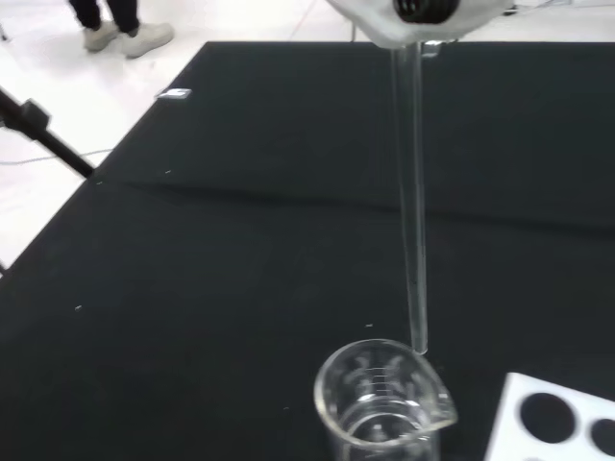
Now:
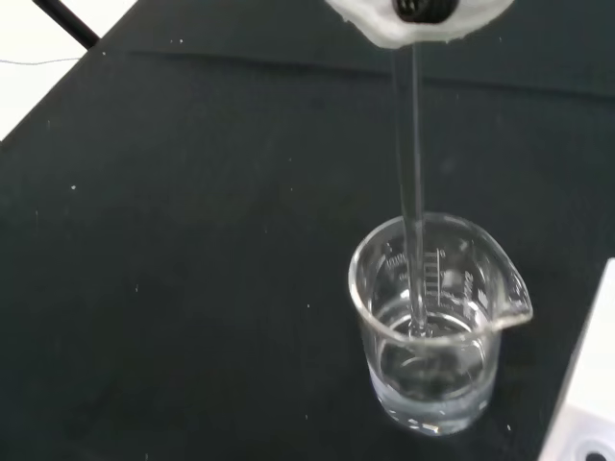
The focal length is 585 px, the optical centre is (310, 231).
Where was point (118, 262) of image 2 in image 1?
[121, 376]
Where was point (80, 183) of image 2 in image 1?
[83, 305]
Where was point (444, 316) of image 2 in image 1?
[394, 414]
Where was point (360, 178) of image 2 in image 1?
[325, 292]
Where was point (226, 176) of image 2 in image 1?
[211, 294]
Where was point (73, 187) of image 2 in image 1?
[78, 309]
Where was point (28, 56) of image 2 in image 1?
[8, 156]
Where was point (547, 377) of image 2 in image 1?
out of view
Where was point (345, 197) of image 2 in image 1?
[312, 310]
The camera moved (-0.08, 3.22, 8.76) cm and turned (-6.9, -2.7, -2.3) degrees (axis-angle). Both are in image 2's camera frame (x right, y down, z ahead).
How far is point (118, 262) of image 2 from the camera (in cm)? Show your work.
Match in image 1: (121, 376)
Lens distortion: small
Without the rotation = (121, 376) rotated by (6.9, 2.7, 2.3) degrees = (151, 295)
Parallax in x = 151 - 118 = 33 px
Pixels from centre = 151 - 310 = -159 px
Depth = (focal length · move right - pixels from centre · move ahead) / parallax = (585 · (-0.08) - (-159) · 8.76) / 33 = (-46.8 - (-1392.84)) / 33 = 1346.04 / 33 = 40.8 cm
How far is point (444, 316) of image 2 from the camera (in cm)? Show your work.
Match in image 1: (394, 414)
Lens distortion: small
Without the rotation = (394, 414) rotated by (6.9, 2.7, 2.3) degrees = (414, 344)
Parallax in x = 414 - 444 = -30 px
Pixels from centre = 414 - 310 = 104 px
Depth = (focal length · move right - pixels from centre · move ahead) / parallax = (585 · (-0.08) - 104 · 8.76) / (-30) = (-46.8 - 911.04) / (-30) = -957.84 / (-30) = 31.9 cm
